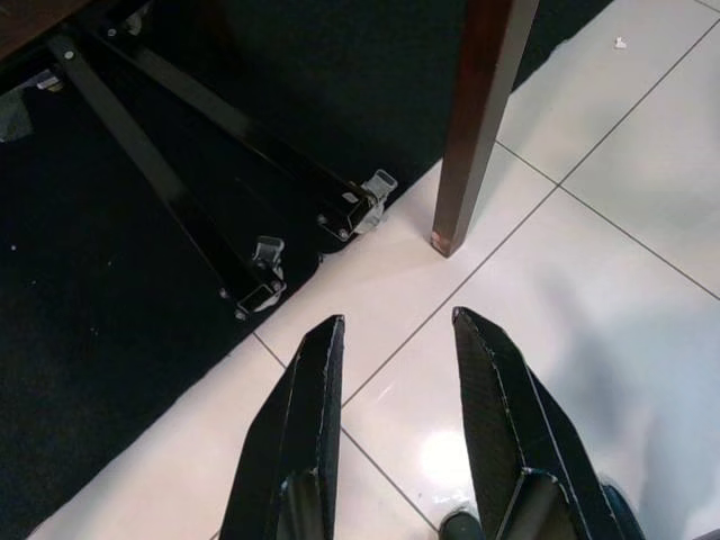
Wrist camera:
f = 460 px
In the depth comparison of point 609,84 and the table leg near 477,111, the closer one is the table leg near 477,111.
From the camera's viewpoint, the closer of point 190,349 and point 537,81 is point 190,349.
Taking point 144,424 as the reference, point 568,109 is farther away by 15.9 centimeters.
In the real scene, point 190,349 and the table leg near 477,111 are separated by 55.8 centimeters, point to point.
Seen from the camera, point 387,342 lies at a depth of 72.2 centimeters.
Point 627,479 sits 63.6 centimeters from the camera.
